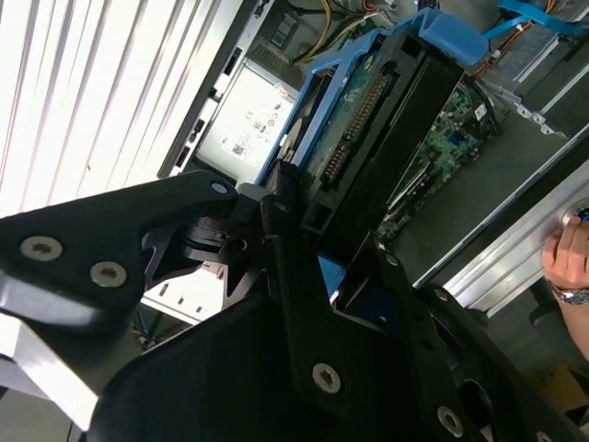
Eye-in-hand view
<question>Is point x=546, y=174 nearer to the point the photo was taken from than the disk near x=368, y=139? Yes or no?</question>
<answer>no</answer>
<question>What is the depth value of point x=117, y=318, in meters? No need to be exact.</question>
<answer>0.06 m</answer>
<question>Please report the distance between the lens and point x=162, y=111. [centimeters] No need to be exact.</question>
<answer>53 cm</answer>
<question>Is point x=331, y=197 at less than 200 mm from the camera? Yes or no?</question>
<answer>yes</answer>
